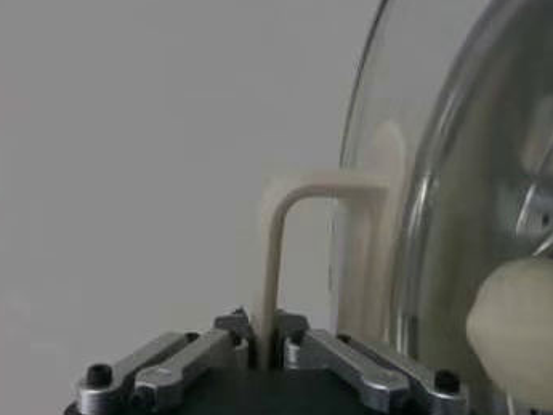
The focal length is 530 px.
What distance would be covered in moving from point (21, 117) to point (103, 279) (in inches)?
6.78

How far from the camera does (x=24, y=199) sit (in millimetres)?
486

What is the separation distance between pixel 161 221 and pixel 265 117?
13.8cm

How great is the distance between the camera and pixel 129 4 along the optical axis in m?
0.469

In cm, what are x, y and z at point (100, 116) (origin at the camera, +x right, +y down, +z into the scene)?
(-16.5, -8.5, 47.9)

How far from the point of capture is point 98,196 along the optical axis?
487 mm

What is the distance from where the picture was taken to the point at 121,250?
49.5cm

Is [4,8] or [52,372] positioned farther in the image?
[52,372]

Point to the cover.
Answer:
[476, 135]

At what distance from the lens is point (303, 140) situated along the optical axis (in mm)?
494

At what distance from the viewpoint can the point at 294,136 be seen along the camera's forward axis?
49.3cm

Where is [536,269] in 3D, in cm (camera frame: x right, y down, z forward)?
(13.5, 3.2, 28.5)

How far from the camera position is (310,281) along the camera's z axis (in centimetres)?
52.8

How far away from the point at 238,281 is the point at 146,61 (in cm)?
22.4

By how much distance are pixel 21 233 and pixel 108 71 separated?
0.176 meters

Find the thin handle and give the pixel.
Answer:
[271, 245]

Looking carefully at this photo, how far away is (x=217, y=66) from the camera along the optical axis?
0.475 meters
